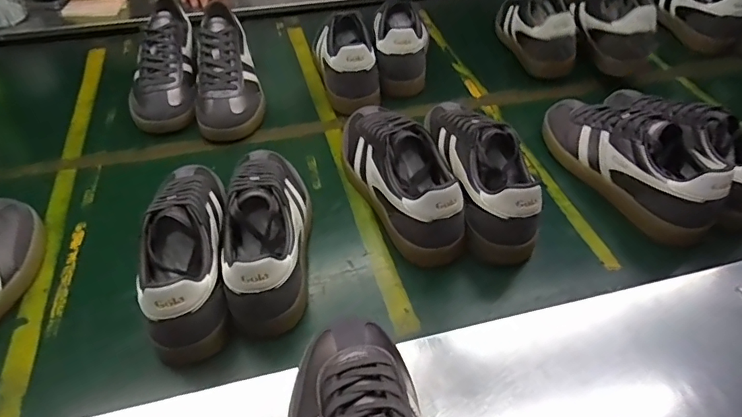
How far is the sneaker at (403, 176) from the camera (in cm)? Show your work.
Edges: (356, 110), (457, 257)
True size parallel to the image plane ≈ 20.9 cm
Apparent size = sqrt((457 - 356)^2 + (257 - 110)^2) = 178 px
Focal length ≈ 480 px
Distance = focal length * true size / apparent size = 480 * 20.9 / 178 = 56.4 cm
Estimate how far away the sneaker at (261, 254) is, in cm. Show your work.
Edges: (271, 150), (260, 337)
True size parallel to the image plane ≈ 19.7 cm
Apparent size = sqrt((271 - 260)^2 + (337 - 150)^2) = 187 px
Distance = focal length * true size / apparent size = 480 * 19.7 / 187 = 50.6 cm
